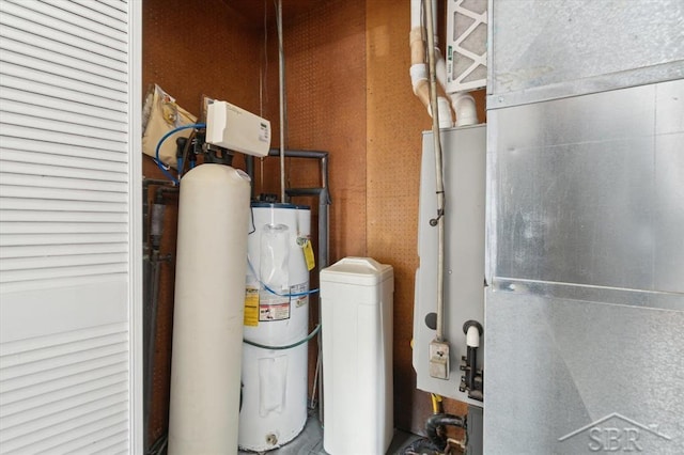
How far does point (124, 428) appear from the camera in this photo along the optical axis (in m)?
1.12

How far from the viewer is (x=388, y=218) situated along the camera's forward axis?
2.02m

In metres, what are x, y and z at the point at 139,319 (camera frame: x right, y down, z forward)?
(-0.70, 0.32, 1.16)

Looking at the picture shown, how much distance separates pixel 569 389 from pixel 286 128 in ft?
6.95

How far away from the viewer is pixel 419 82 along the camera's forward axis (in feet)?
4.83

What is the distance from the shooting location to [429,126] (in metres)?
1.86

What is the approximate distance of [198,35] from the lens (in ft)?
6.73

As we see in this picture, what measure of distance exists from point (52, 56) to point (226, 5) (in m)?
1.61

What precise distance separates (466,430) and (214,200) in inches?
55.8

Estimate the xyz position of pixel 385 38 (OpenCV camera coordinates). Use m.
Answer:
(0.26, -1.12, 1.99)

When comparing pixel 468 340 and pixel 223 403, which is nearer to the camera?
pixel 468 340

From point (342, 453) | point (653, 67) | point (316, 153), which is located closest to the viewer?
point (653, 67)

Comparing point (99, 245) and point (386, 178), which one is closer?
point (99, 245)

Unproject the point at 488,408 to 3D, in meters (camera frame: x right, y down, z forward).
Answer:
(0.43, 0.53, 0.98)

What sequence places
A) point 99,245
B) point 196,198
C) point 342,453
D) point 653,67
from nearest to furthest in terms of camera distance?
1. point 653,67
2. point 99,245
3. point 196,198
4. point 342,453

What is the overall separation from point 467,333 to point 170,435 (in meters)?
1.39

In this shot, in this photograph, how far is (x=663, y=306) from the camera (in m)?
0.77

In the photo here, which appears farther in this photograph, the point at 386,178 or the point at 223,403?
the point at 386,178

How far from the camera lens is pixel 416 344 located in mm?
1463

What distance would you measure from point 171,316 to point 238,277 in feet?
2.35

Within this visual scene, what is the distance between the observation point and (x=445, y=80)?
1.38 m

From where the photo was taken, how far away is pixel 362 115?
209 cm

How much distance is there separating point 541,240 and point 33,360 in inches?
56.1
